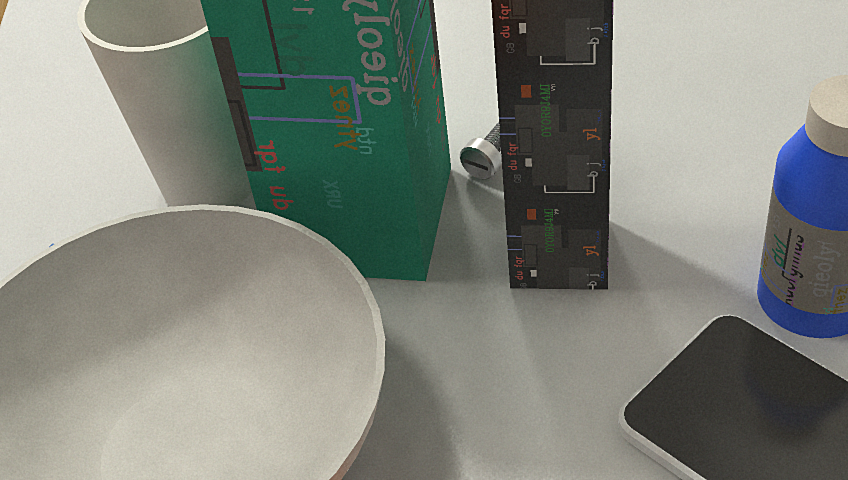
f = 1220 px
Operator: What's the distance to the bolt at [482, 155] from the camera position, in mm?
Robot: About 561 millimetres.
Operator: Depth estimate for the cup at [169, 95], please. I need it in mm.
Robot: About 514 millimetres.
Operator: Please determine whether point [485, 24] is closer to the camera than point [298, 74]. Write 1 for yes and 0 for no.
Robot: 0
